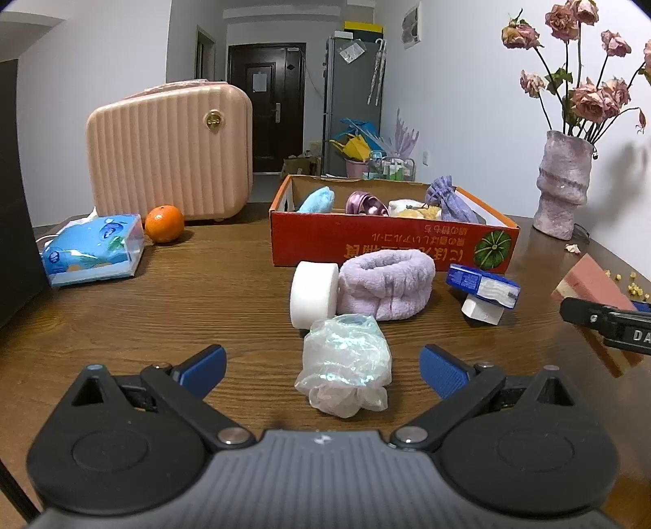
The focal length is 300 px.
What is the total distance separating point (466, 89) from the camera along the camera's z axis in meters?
1.19

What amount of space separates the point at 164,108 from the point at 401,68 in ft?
7.61

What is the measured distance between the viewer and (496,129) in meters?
1.02

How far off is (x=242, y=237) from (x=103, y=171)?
290mm

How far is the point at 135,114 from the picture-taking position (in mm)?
372

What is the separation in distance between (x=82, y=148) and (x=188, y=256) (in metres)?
2.95

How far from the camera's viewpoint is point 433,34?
4.526 feet

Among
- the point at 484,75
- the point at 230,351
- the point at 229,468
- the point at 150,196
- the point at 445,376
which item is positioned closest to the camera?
the point at 229,468

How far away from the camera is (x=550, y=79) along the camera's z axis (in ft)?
1.21

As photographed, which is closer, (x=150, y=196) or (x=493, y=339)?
(x=493, y=339)

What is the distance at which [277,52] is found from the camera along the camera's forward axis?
11.969ft

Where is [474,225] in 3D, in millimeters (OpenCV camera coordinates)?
(184, -58, 338)

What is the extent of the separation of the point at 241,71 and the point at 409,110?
315.0cm

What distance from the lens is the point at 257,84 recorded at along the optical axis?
387.8 centimetres

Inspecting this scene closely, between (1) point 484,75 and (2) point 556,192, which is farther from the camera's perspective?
(1) point 484,75

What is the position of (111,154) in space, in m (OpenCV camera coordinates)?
(-0.361, -0.201, 0.395)

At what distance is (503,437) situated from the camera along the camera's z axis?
51mm

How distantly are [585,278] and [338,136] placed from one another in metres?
2.79

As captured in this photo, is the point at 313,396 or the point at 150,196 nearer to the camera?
the point at 313,396

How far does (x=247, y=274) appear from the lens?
0.35m

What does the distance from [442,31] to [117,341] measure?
2.01 meters

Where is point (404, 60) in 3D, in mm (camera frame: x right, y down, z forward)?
(633, -1669, 1905)

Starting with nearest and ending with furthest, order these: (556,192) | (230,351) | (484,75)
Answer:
(230,351)
(556,192)
(484,75)
